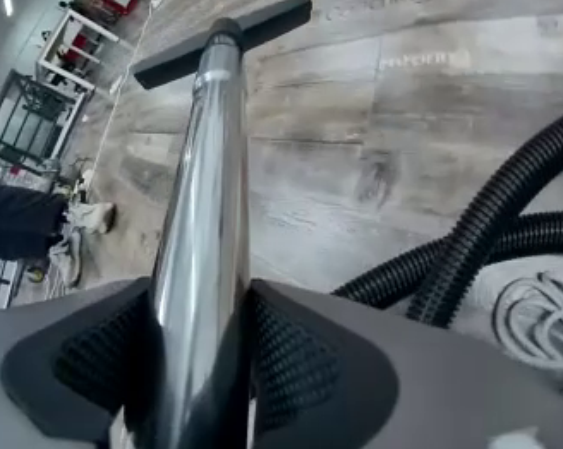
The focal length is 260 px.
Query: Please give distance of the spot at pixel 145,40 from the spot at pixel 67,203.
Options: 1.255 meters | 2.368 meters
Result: 1.255 meters
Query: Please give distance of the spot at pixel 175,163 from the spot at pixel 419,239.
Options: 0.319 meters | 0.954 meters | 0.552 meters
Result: 0.552 meters
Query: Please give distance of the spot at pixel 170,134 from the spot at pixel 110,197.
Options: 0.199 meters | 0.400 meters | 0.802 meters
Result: 0.400 meters
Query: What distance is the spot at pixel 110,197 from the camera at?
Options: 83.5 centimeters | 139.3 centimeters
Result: 83.5 centimeters
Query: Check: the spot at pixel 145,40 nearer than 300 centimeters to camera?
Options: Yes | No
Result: Yes
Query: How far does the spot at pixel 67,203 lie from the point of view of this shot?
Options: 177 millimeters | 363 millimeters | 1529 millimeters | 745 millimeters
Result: 745 millimeters
